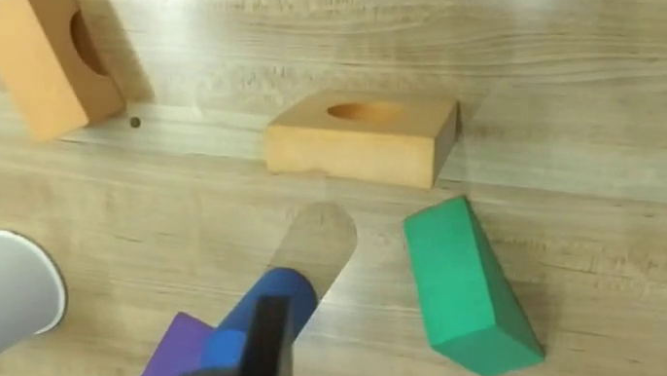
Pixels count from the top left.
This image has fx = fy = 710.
the surface at 422,197 camera depth	38 centimetres.
the pale orange block seen at 347,153 camera depth	30 centimetres.
the surface at 438,346 camera depth	34 centimetres.
the surface at 454,181 camera depth	37 centimetres.
